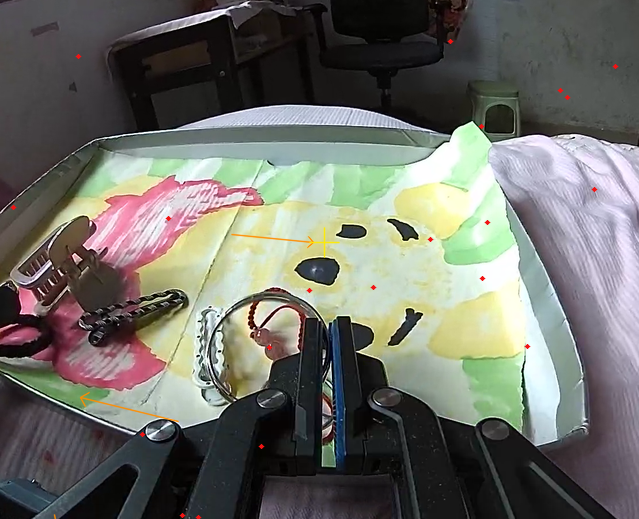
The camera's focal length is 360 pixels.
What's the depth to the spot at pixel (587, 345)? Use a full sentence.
From the viewpoint of this photo, the spot at pixel (587, 345) is 147 millimeters away.
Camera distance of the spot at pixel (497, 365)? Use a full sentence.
Relative to the camera, the spot at pixel (497, 365) sits at a depth of 133 millimeters.
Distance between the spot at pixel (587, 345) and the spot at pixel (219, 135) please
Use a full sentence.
distance from the spot at pixel (587, 345) to the spot at pixel (219, 135) is roughly 321 millimeters
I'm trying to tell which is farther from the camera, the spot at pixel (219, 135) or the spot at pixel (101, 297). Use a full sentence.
Of the spot at pixel (219, 135) and the spot at pixel (101, 297), the one sitting further away is the spot at pixel (219, 135).
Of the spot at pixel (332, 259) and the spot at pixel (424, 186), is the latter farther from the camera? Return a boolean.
true
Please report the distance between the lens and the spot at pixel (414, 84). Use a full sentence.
The spot at pixel (414, 84) has a depth from the camera of 1771 millimeters.
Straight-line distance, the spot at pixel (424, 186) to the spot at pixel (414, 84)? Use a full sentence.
The spot at pixel (414, 84) lies at a distance from the spot at pixel (424, 186) of about 1841 millimeters.
